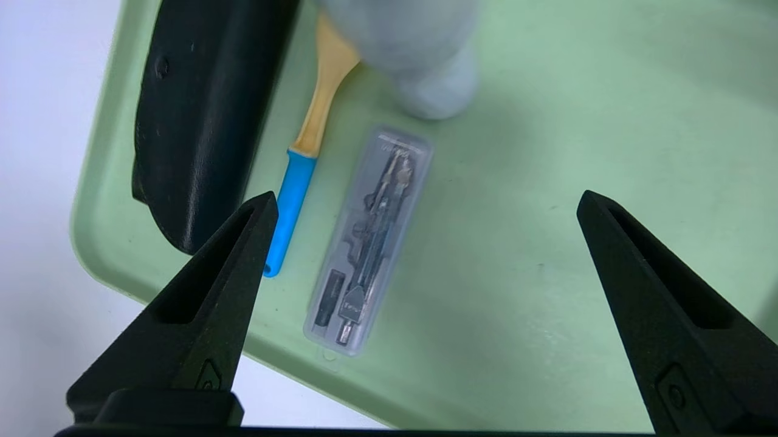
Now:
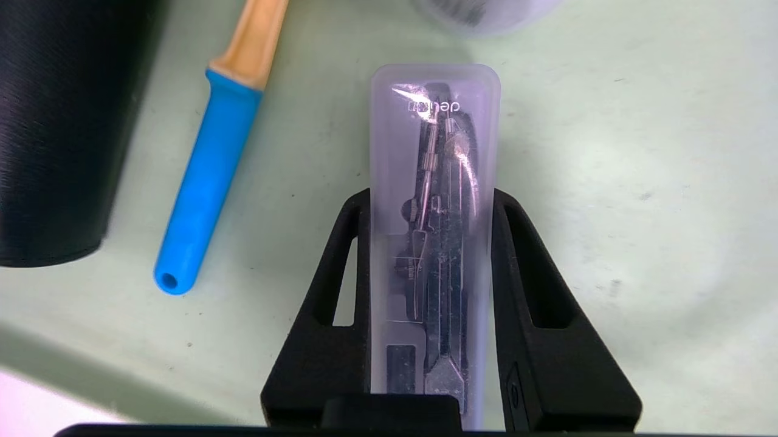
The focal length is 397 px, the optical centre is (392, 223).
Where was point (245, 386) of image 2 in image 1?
[309, 336]
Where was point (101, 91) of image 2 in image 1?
[236, 166]
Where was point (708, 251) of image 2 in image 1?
hidden
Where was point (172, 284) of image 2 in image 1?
[268, 270]
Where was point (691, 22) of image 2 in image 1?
[573, 98]
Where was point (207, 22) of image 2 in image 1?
[286, 122]
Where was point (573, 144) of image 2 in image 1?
[504, 177]
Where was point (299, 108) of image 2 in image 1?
[337, 166]
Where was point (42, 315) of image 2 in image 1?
hidden
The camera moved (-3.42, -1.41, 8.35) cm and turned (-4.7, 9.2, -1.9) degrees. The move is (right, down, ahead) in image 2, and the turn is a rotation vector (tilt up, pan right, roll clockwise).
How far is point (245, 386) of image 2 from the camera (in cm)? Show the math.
Match in image 1: (309, 336)
Lens distortion: small
With the camera's turn undone = (309, 336) rotated by (4.7, -9.2, 1.9) degrees = (239, 302)
Disparity in y = 302 - 386 = -84 px
Pixels from centre = 302 - 223 = 79 px
Depth = (focal length * move down - pixels from centre * move ahead) / disparity = (397 * (-1.41) - 79 * 8.35) / (-84) = (-559.77 - 659.65) / (-84) = -1219.42 / (-84) = 14.5 cm
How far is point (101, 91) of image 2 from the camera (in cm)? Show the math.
Match in image 1: (236, 166)
Lens distortion: small
With the camera's turn undone = (236, 166) rotated by (4.7, -9.2, 1.9) degrees = (156, 119)
Disparity in x = 156 - 101 = 55 px
Pixels from centre = 156 - 392 = -236 px
Depth = (focal length * move right - pixels from centre * move ahead) / disparity = (397 * (-3.42) - (-236) * 8.35) / 55 = (-1357.74 - (-1970.6)) / 55 = 612.86 / 55 = 11.1 cm
